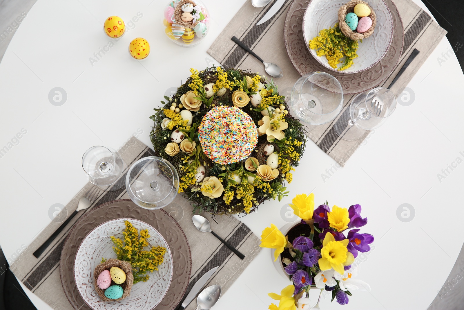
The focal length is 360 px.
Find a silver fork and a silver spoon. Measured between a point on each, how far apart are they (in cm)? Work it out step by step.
Silver fork: pixel (81, 207), depth ≈ 78.4 cm
Silver spoon: pixel (207, 227), depth ≈ 79.2 cm
Difference across the image ≈ 27.7 cm
Depth difference = 79.2 - 78.4 = 0.8 cm
Total distance = sqrt(difference across the image^2 + depth difference^2) = sqrt(27.7^2 + 0.8^2) = 27.7 cm
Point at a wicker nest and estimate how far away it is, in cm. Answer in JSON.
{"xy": [124, 285], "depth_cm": 71.0}
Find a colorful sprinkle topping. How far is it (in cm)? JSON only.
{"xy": [227, 134], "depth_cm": 66.2}
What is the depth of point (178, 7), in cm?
75.8
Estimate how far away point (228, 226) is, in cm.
80.1
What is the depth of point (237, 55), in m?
0.818
